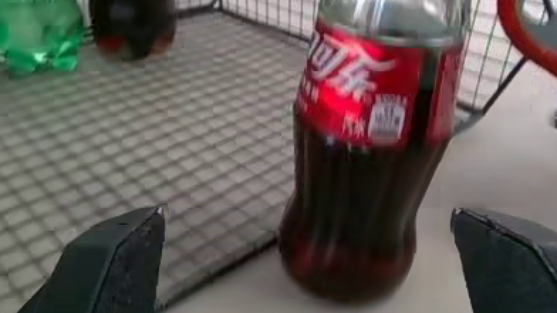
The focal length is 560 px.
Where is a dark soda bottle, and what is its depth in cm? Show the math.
Position in the image: (374, 107)
Edges: (309, 58), (458, 80)
Apparent span = √((458 − 309)² + (80 − 58)²) = 151 px
Actual span ≈ 5.0 cm
Distance = focal length × actual span ÷ apparent span = 560 × 5.0 ÷ 151 = 18.5 cm
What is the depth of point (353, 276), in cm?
22.1
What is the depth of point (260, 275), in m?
0.236
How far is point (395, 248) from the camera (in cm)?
22.2
